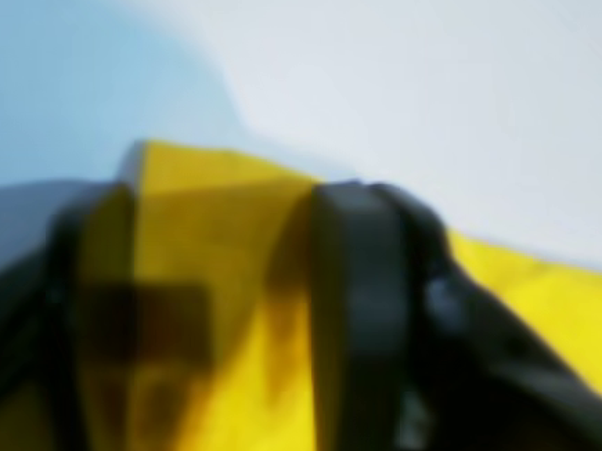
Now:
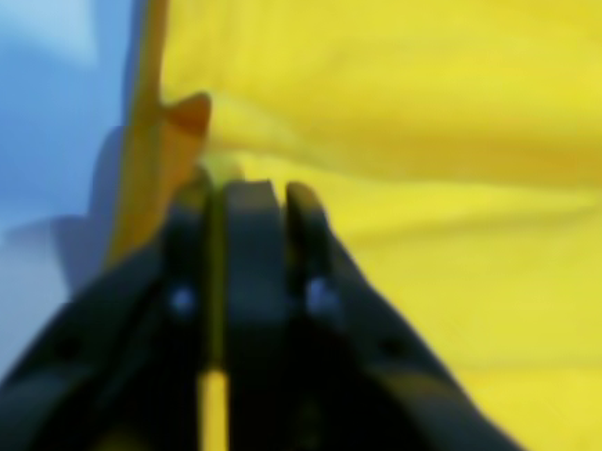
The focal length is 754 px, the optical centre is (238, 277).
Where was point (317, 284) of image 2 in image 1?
on the gripper
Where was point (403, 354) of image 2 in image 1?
on the gripper
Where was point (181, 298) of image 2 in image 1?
on the gripper
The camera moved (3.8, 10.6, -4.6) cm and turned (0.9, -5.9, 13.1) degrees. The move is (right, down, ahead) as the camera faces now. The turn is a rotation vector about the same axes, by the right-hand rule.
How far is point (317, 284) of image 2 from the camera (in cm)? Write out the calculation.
In image 1: it moves with the camera, so can't triangulate
Depth ≈ 9.7 cm
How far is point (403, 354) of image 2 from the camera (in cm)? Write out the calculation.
In image 1: it moves with the camera, so can't triangulate
Depth ≈ 8.5 cm
